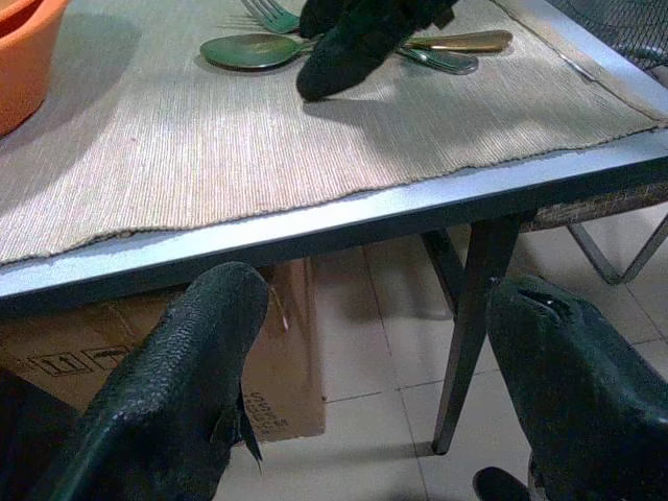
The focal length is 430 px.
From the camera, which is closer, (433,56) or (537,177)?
(537,177)

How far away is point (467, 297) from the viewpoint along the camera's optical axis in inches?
14.84

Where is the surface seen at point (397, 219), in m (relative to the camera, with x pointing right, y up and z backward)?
(0.026, 0.013, -0.182)

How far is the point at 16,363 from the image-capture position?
0.459m

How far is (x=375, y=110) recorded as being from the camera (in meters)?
0.218

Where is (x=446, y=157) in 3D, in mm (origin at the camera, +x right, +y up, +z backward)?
(50, 42, -193)

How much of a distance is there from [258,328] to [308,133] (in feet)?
0.440

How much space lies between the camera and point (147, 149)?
8.53 inches

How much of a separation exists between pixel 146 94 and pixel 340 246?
0.158 m

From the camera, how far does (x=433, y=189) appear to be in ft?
0.604

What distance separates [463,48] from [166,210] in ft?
0.627

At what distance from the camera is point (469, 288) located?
364 mm

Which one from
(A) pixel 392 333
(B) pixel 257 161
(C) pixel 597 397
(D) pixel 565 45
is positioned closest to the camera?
(C) pixel 597 397

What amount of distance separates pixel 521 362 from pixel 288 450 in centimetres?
77.3

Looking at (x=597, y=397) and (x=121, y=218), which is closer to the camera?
(x=597, y=397)

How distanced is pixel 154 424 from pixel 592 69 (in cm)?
26.3

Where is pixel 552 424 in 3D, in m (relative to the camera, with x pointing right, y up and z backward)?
(0.037, -0.030, -0.072)

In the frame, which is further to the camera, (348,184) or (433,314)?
(433,314)

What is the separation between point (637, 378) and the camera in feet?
0.197

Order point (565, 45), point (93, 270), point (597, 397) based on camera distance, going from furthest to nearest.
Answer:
point (565, 45)
point (93, 270)
point (597, 397)

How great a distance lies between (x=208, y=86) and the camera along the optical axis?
0.813 ft

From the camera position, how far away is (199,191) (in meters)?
0.194

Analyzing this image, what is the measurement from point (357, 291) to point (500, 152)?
29.19 inches
